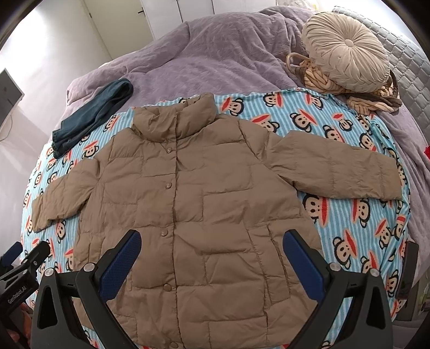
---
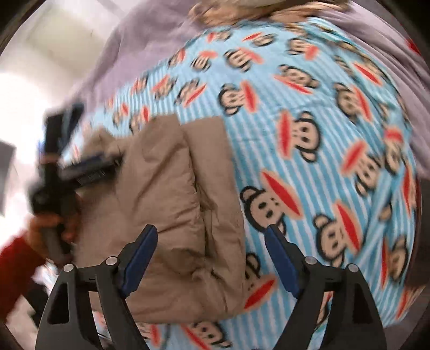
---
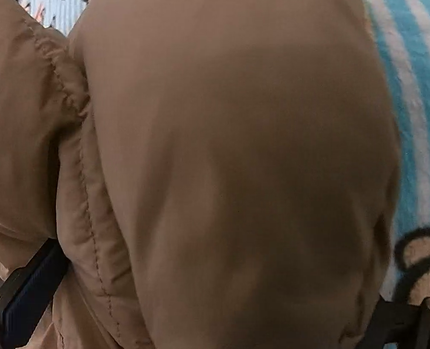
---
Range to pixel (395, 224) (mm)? approximately 80 mm
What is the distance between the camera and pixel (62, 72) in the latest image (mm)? approximately 84 mm
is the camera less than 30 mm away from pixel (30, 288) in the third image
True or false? false
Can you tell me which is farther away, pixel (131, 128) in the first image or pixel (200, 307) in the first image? pixel (131, 128) in the first image
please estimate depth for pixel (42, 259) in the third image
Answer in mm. approximately 82 mm
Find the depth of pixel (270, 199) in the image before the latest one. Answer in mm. approximately 200 mm
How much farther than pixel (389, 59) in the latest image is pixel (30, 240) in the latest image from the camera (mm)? approximately 23 mm
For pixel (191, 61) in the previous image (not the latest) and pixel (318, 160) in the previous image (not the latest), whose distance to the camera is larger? pixel (191, 61) in the previous image (not the latest)
